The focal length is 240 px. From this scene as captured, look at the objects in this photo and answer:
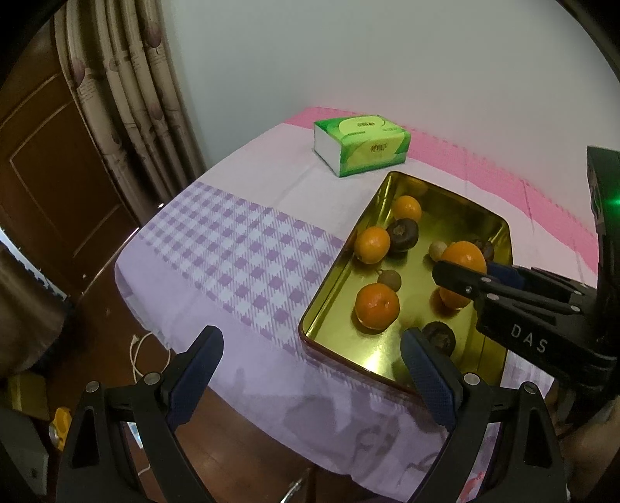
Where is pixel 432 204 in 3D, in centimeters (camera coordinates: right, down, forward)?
(16.0, -7.6, 27.9)

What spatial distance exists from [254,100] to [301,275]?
0.671 m

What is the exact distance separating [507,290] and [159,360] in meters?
0.917

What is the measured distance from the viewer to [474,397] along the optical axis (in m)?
0.055

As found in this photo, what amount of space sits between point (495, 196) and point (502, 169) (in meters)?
0.144

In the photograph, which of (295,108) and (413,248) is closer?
(413,248)

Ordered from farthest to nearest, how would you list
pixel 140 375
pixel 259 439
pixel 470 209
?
pixel 140 375 > pixel 259 439 > pixel 470 209

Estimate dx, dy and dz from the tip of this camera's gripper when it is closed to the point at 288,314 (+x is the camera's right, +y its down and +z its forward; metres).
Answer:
(-0.021, 0.016, 0.094)

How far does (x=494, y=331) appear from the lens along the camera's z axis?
8.1cm

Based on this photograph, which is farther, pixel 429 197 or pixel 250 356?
pixel 429 197

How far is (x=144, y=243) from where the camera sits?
288 millimetres

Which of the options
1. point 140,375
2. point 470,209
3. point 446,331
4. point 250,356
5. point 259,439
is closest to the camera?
point 446,331

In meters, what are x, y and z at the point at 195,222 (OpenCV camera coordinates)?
(-0.163, -0.056, 0.305)

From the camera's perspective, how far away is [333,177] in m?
0.342

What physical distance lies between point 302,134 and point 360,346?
413 millimetres

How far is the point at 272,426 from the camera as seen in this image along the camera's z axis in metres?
0.168

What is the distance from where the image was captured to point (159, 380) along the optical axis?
0.064 metres

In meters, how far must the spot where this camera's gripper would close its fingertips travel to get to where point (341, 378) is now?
0.093

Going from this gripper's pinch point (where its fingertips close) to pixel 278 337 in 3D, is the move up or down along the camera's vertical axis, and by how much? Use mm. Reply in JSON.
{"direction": "down", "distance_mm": 36}

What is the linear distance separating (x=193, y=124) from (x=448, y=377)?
1184mm

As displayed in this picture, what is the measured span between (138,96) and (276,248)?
3.120ft

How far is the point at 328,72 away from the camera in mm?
450

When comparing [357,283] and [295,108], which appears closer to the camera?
[357,283]

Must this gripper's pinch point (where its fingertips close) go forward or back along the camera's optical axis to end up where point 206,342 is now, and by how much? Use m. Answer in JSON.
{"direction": "back", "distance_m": 0.041}

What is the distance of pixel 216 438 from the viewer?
56.3 centimetres

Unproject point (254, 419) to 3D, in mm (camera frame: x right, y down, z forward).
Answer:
(-49, 139, 172)

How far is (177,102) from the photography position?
0.737 meters
